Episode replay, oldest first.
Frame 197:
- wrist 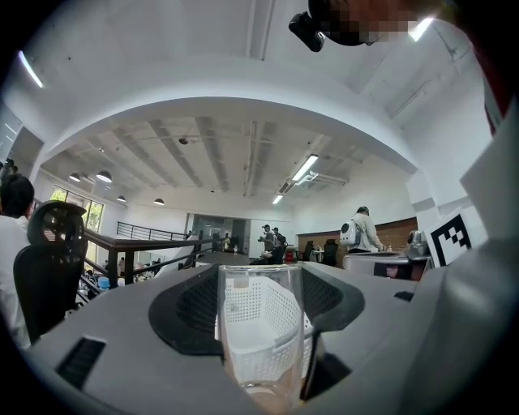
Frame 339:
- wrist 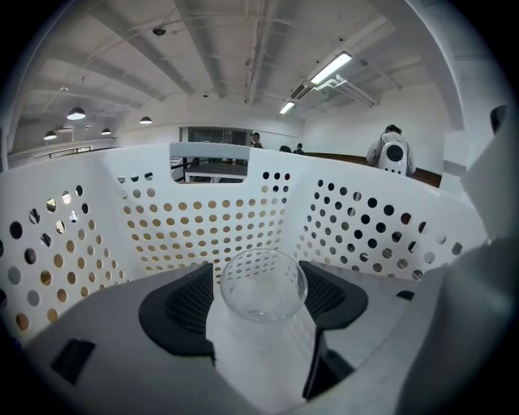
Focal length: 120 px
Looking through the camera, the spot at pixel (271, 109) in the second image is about 4.83 metres away.
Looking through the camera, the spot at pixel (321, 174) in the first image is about 3.03 metres away.
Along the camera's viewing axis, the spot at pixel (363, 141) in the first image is 1.02 metres out.
